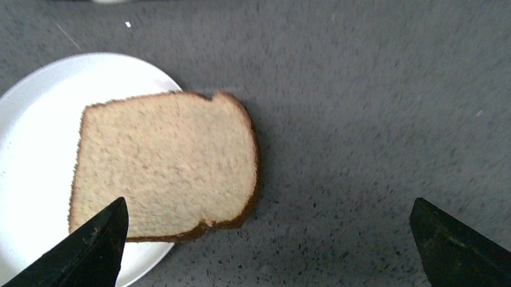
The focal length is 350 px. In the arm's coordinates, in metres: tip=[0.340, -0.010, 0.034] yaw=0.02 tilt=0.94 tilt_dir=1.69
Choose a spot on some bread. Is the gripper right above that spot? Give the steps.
Bread: at (177, 152)
Going straight down, the gripper lands at: (273, 249)
Gap right in the image: about -0.062 m
Gap up in the image: about 0.059 m
Image right, in the arm's axes = (cos(yaw), sin(yaw)) = (cos(0.02), sin(0.02)) = (1.000, 0.020)
Image up, in the arm's axes = (-sin(yaw), cos(yaw)) = (-0.020, 1.000)
Move = gap right * image right + gap up * image up = -0.062 * (1.000, 0.020) + 0.059 * (-0.020, 1.000) = (-0.063, 0.058) m
Target = tip + move = (0.340, -0.010) + (-0.063, 0.058) = (0.277, 0.048) m
Distance to move = sqrt((-0.063)^2 + 0.058^2) = 0.086 m
Lined up (within 0.02 m)? 0.086 >= 0.02, so no
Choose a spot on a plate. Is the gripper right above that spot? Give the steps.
Plate: at (20, 156)
Going straight down, the gripper lands at: (273, 249)
Gap right in the image: about -0.198 m
Gap up in the image: about 0.067 m
Image right, in the arm's axes = (cos(yaw), sin(yaw)) = (cos(0.02), sin(0.02)) = (1.000, 0.020)
Image up, in the arm's axes = (-sin(yaw), cos(yaw)) = (-0.020, 1.000)
Move = gap right * image right + gap up * image up = -0.198 * (1.000, 0.020) + 0.067 * (-0.020, 1.000) = (-0.199, 0.063) m
Target = tip + move = (0.340, -0.010) + (-0.199, 0.063) = (0.141, 0.053) m
Distance to move = sqrt((-0.199)^2 + 0.063^2) = 0.209 m
Lined up (within 0.02 m)? 0.209 >= 0.02, so no
